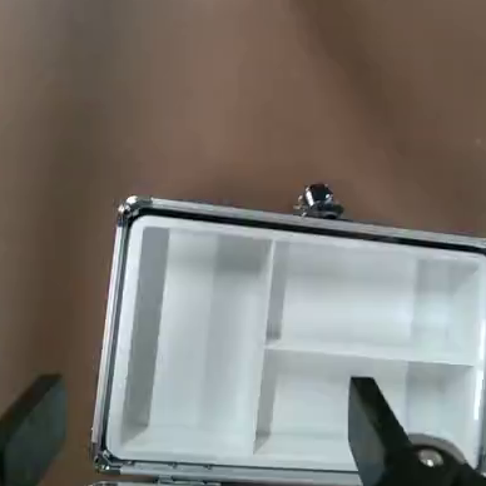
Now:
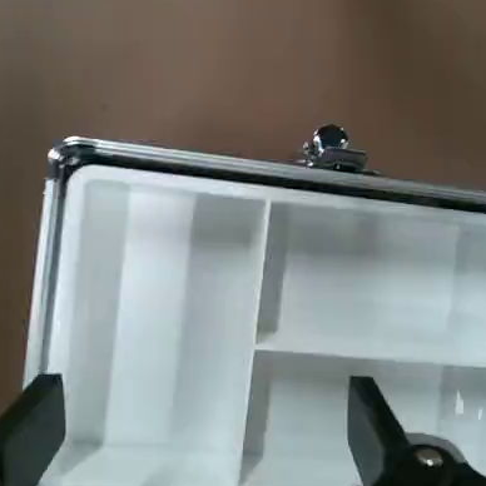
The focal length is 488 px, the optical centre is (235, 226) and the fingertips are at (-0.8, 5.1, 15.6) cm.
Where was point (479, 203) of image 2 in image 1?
[428, 241]
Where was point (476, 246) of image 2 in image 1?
[428, 271]
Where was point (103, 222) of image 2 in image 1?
[152, 256]
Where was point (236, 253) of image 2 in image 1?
[249, 278]
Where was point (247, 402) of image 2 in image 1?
[259, 389]
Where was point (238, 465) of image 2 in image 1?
[253, 437]
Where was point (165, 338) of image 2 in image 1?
[197, 342]
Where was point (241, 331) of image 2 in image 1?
[253, 336]
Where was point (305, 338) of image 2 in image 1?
[303, 341]
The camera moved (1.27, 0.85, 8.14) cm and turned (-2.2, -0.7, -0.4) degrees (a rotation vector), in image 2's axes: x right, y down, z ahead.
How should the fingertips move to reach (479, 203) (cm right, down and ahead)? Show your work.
In image 1: (428, 241)
Lens distortion: small
Without the rotation = (428, 241) rotated by (2.2, 0.7, 0.4) degrees = (435, 224)
Shift in x = 435 - 479 = -44 px
Pixels from centre = 435 - 235 = 200 px
Depth = (focal length * move right - pixels from centre * move ahead) / shift = (488 * 1.27 - 200 * 8.14) / (-44) = (619.76 - 1628) / (-44) = -1008.24 / (-44) = 22.9 cm
Right of the camera = (x - centre x) * depth / focal length = (479 - 235) * 22.9 / 488 = 11.4 cm
Down from the camera = (y - centre y) * depth / focal length = (203 - 226) * 22.9 / 488 = -1.1 cm
From the fingertips = (right, down, depth) - fingertips = (11.4, -1.1, 22.9) - (-0.8, 5.1, 15.6) = (12.2, -6.2, 7.3) cm
Between the fingers? no
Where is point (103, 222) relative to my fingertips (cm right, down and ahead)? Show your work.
In image 1: (152, 256)
Lens distortion: small
Without the rotation = (152, 256) rotated by (2.2, 0.7, 0.4) degrees = (158, 237)
Shift in x = 158 - 103 = 55 px
Pixels from centre = 158 - 235 = -77 px
Depth = (focal length * move right - pixels from centre * move ahead) / shift = (488 * 1.27 - (-77) * 8.14) / 55 = (619.76 - (-626.78)) / 55 = 1246.54 / 55 = 22.7 cm
Right of the camera = (x - centre x) * depth / focal length = (103 - 235) * 22.7 / 488 = -6.1 cm
Down from the camera = (y - centre y) * depth / focal length = (222 - 226) * 22.7 / 488 = -0.2 cm
From the fingertips = (right, down, depth) - fingertips = (-6.1, -0.2, 22.7) - (-0.8, 5.1, 15.6) = (-5.3, -5.3, 7.1) cm
Between the fingers? no
